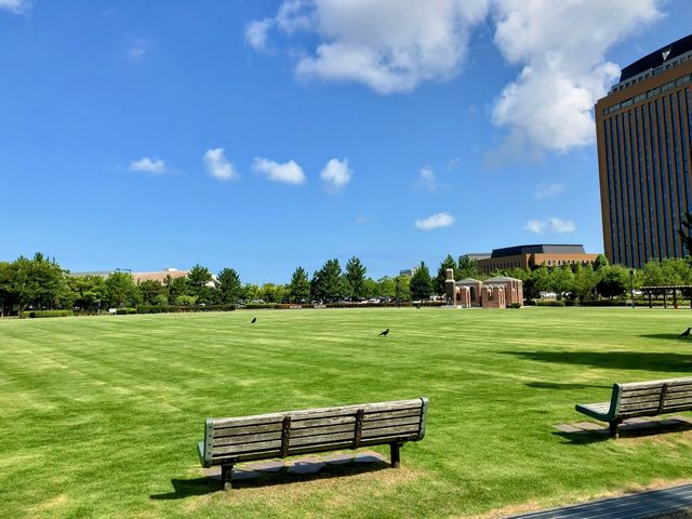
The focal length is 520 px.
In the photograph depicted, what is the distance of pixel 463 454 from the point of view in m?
7.87

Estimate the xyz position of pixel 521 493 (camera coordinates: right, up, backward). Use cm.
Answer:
(213, -283, -634)

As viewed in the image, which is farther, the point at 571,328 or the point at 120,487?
the point at 571,328

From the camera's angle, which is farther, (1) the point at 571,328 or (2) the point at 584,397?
(1) the point at 571,328

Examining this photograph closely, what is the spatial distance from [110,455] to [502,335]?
23.0 metres

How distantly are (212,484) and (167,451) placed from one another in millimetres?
1936

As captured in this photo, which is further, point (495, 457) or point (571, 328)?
point (571, 328)

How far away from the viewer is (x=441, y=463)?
7.53m

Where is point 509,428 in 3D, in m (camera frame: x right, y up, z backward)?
(2.88, -2.98, -9.21)

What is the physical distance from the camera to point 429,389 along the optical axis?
13.0 metres

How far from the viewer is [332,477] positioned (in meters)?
7.10

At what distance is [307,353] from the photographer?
21375mm

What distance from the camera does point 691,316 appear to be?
43.8 m

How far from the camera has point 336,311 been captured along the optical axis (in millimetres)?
75625

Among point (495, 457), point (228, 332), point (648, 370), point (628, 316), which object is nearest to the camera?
point (495, 457)

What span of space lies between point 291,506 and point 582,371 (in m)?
11.7

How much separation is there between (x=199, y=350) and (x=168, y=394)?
10.6m

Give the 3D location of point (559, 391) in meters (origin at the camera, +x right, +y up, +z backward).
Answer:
(5.02, -3.11, -12.30)

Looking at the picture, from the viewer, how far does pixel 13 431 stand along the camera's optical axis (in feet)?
33.2

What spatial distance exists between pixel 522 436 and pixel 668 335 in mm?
21581

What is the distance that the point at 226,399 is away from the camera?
12.5 metres

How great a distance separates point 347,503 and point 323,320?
42.6 m

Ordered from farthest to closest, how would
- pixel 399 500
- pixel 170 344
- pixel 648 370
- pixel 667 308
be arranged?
pixel 667 308 > pixel 170 344 > pixel 648 370 > pixel 399 500
